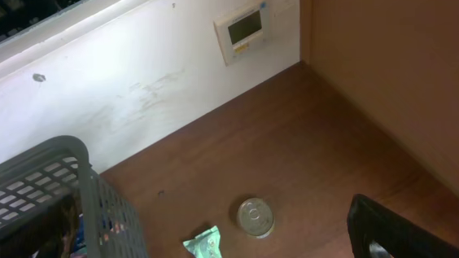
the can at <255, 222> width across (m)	0.077
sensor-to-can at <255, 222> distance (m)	0.529
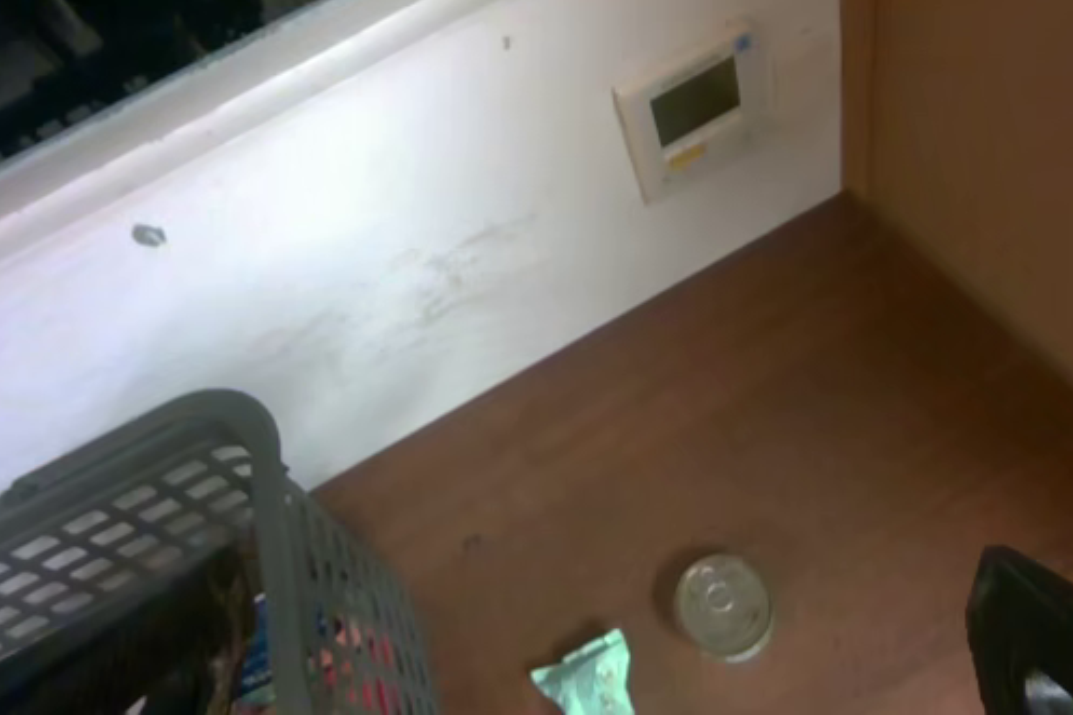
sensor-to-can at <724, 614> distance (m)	0.531
